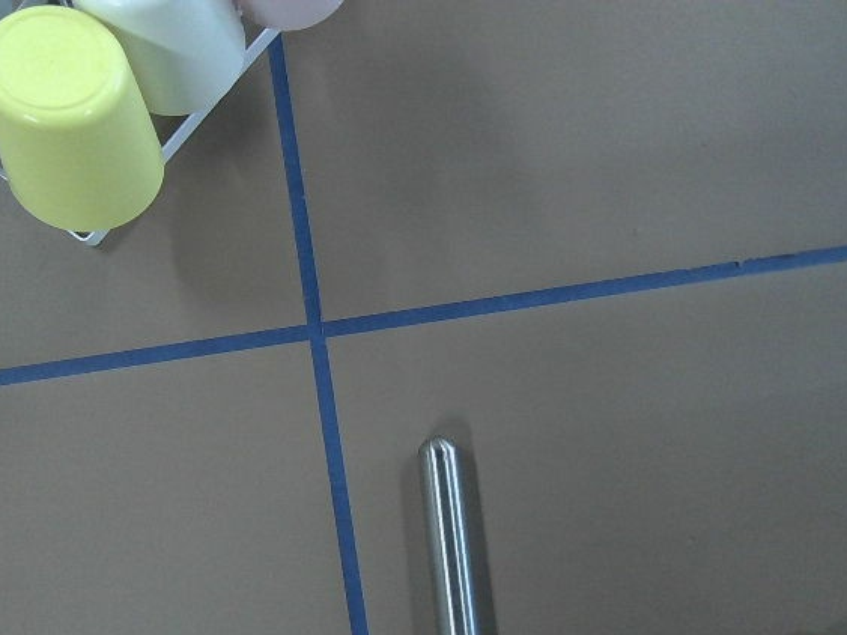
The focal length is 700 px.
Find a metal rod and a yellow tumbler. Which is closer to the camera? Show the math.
Metal rod: at (449, 534), depth ≈ 40.3 cm
Yellow tumbler: at (77, 143), depth ≈ 29.0 cm
Depths: 29.0 < 40.3
Closer: yellow tumbler
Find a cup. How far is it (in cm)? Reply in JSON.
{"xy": [184, 45], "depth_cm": 31.4}
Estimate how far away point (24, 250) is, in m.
0.428
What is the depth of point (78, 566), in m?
0.415
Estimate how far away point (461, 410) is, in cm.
42.5
